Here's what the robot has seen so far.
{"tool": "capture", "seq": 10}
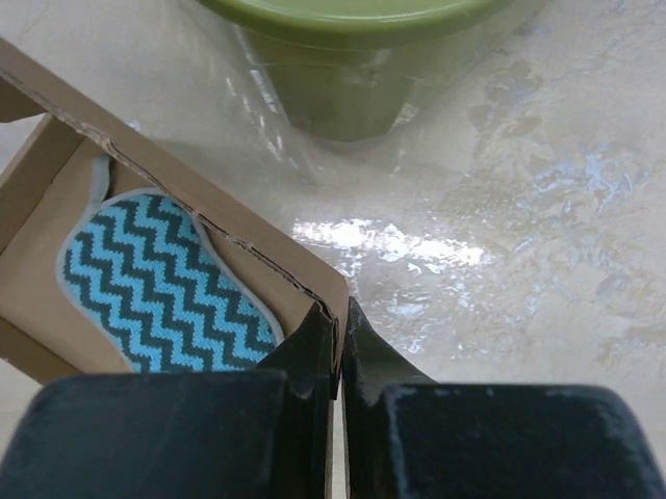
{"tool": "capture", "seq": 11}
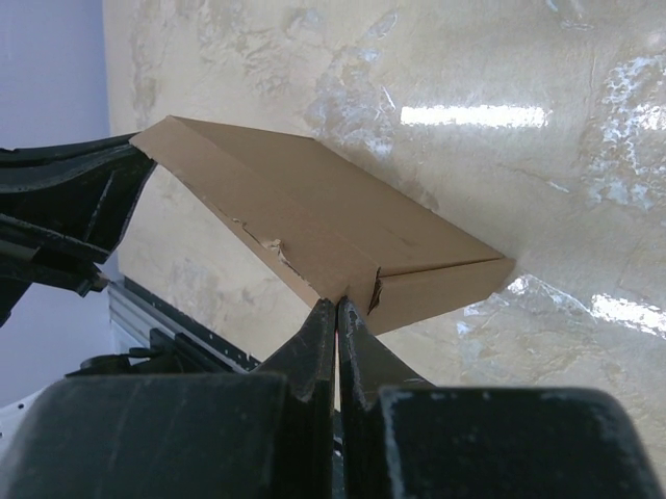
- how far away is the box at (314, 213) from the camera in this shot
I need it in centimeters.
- From where the picture was taken, the box at (314, 213) is about 19.4 centimetres away.
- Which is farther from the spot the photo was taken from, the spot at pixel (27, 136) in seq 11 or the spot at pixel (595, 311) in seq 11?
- Depth comparison of the spot at pixel (27, 136) in seq 11 and the spot at pixel (595, 311) in seq 11: the farther is the spot at pixel (27, 136) in seq 11.
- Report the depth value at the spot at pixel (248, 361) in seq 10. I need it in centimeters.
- The distance between the lens and the spot at pixel (248, 361) in seq 10 is 23.9 centimetres.
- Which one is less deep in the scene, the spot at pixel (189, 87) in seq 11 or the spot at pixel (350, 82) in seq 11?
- Of the spot at pixel (189, 87) in seq 11 and the spot at pixel (350, 82) in seq 11, the shallower in depth is the spot at pixel (350, 82) in seq 11.
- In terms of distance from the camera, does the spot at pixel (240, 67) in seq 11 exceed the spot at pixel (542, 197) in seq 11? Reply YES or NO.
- YES
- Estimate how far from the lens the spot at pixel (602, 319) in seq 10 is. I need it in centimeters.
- The depth of the spot at pixel (602, 319) in seq 10 is 26.5 centimetres.
